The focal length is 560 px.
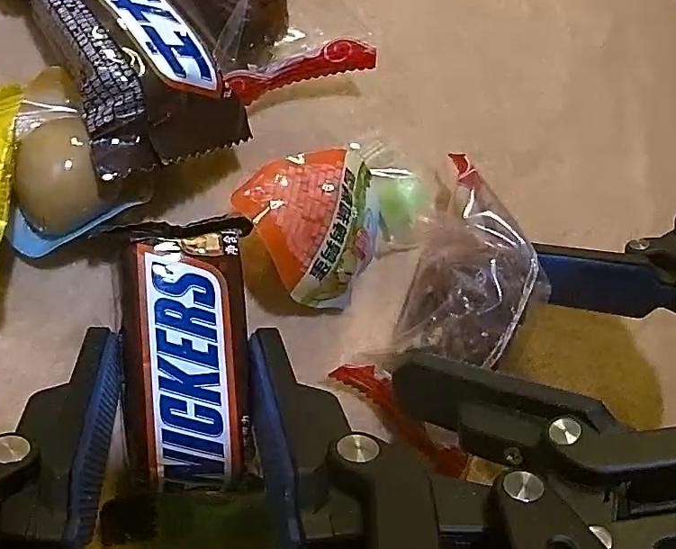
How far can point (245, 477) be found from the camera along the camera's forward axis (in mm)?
111

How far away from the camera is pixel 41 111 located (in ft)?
0.35

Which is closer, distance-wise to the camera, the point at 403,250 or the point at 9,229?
the point at 9,229

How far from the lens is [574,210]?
217mm

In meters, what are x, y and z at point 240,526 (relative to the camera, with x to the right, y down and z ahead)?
(-0.021, 0.064, 0.128)

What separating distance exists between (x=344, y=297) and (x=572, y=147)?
141 mm

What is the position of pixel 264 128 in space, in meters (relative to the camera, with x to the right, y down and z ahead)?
(-0.020, -0.040, 0.149)

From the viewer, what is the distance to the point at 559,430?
0.10m

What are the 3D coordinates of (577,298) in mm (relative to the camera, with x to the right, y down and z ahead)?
(74, 9, 158)

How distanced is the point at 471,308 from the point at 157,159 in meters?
0.09

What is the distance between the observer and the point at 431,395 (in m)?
0.13

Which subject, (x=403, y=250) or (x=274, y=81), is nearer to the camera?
(x=274, y=81)

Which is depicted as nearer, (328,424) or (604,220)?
(328,424)

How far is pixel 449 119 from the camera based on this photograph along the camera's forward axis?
0.19 metres

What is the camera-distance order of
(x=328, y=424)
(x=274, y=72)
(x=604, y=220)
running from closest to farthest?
1. (x=328, y=424)
2. (x=274, y=72)
3. (x=604, y=220)

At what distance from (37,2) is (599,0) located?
1.003 feet

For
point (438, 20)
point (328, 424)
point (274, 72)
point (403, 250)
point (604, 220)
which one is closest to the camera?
point (328, 424)

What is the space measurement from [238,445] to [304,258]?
4.5 centimetres

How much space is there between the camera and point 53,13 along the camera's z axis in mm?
102

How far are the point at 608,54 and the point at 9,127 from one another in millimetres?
291

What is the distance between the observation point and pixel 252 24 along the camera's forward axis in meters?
0.13

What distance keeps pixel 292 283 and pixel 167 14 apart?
0.07 meters

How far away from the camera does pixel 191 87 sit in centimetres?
11.1
